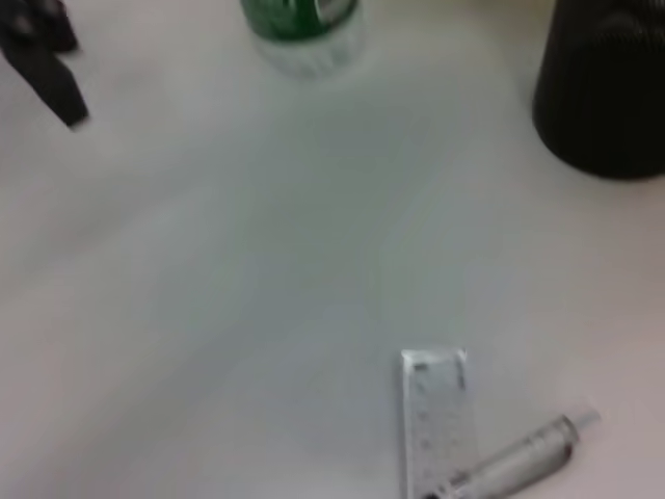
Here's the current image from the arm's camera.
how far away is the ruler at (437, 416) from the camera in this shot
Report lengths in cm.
about 24.6 cm

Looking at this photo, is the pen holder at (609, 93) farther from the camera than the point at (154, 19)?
nope

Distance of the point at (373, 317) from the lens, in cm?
about 27.0 cm

